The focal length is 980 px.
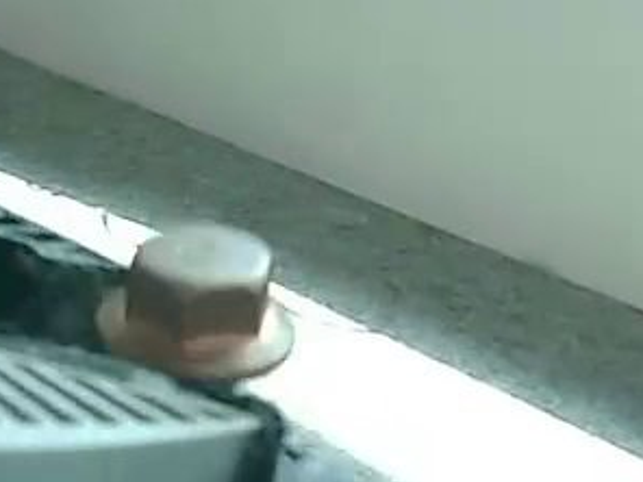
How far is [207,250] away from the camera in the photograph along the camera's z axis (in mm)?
107

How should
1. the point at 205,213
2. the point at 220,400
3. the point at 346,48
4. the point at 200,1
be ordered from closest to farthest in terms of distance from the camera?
the point at 220,400, the point at 205,213, the point at 346,48, the point at 200,1

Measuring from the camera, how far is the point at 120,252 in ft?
1.46

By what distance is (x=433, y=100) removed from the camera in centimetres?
51.4

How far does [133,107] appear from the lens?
61.7 centimetres

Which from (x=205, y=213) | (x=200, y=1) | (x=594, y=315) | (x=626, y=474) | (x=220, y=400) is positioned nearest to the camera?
(x=220, y=400)

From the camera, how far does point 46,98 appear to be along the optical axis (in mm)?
605

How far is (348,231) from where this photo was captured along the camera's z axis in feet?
1.66

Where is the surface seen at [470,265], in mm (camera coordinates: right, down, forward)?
(73, 12, 491)

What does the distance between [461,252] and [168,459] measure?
0.43 m

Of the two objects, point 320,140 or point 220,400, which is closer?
point 220,400

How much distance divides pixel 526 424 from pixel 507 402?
0.56 inches

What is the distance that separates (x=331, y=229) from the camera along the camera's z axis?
503 mm

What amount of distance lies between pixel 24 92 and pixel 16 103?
0.077 feet

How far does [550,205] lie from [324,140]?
0.435ft

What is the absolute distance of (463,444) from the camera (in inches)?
14.13

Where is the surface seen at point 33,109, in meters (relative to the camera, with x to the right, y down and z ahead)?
(-0.175, -0.080, 0.587)

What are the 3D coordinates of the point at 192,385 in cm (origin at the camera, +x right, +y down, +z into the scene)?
(-1.4, 1.5, 10.3)

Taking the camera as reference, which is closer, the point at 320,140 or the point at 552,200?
the point at 552,200

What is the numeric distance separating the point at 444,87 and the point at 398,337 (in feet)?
0.50

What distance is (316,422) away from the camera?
1.165 ft

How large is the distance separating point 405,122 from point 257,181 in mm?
86

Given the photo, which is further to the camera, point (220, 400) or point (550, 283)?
point (550, 283)
